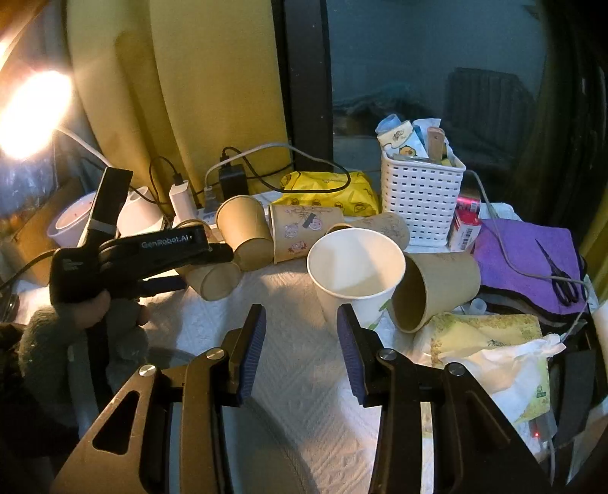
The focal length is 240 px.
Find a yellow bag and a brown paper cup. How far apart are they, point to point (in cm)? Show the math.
Yellow bag: at (357, 199), depth ≈ 28.9 cm
Brown paper cup: at (298, 227), depth ≈ 25.6 cm
Offset across the image ≈ 8.4 cm
Depth offset = 28.9 − 25.6 = 3.3 cm
Total distance = √(offset across the image² + depth offset²) = √(8.4² + 3.3²) = 9.0 cm
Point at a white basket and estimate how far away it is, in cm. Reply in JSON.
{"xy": [418, 191], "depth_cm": 24.3}
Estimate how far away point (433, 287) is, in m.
0.162
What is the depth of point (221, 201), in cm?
34.2
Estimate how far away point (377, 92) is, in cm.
36.9
